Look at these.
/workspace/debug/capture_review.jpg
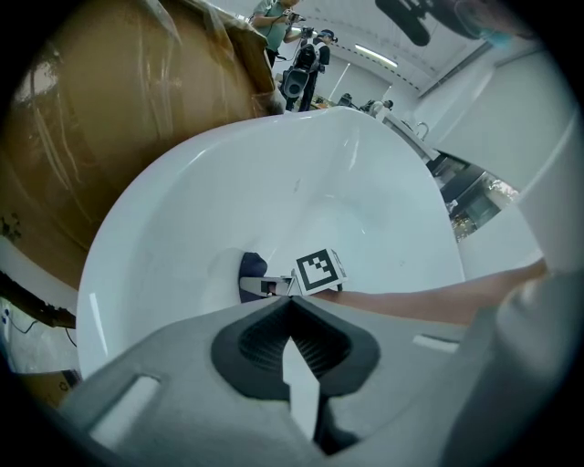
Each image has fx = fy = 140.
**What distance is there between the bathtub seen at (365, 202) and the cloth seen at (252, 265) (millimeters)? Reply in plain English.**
Estimated: 782 millimeters.

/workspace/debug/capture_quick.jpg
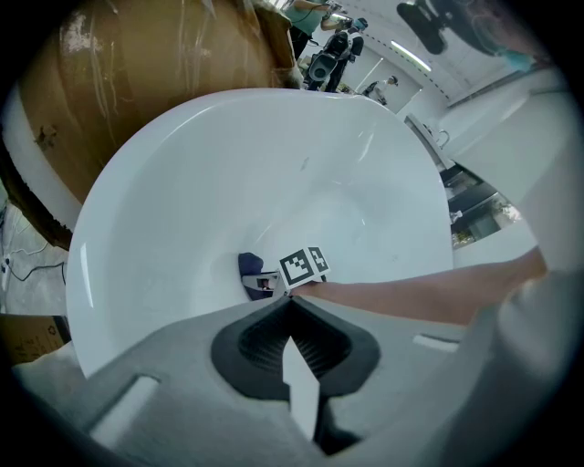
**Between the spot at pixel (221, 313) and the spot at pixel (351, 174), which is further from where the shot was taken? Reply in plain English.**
The spot at pixel (351, 174) is further.

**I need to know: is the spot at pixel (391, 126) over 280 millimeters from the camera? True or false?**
true

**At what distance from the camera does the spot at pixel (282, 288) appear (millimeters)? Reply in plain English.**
It's 247 millimeters away.

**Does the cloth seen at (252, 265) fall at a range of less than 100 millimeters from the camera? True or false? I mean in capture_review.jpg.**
false

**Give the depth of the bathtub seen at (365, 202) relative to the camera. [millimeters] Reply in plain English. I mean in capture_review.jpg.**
Its depth is about 785 millimeters.

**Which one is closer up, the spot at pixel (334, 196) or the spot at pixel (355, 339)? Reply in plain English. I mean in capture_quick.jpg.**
The spot at pixel (355, 339), I think.

